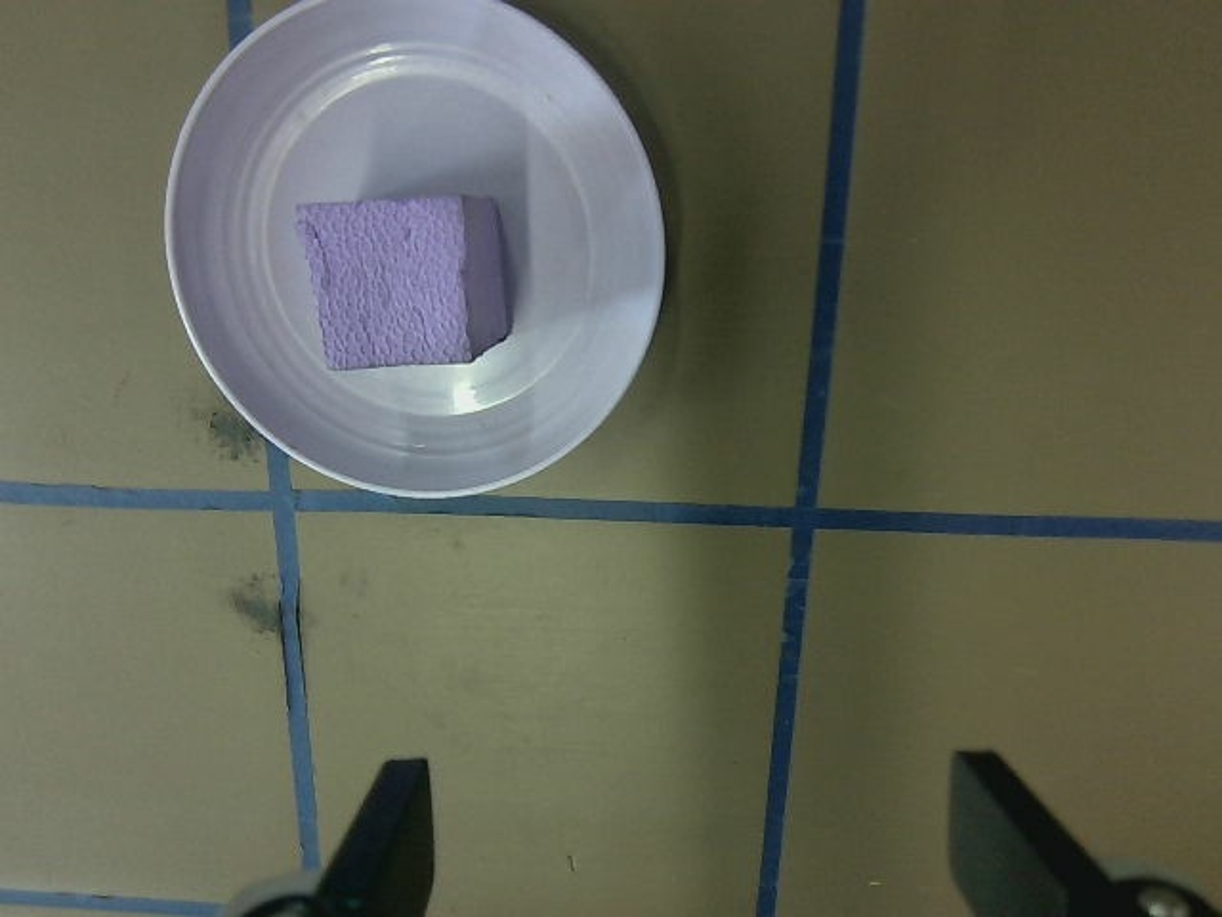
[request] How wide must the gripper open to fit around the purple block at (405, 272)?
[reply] Close to 2.8 inches.
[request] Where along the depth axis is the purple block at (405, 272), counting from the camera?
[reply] Depth: 12.3 inches.
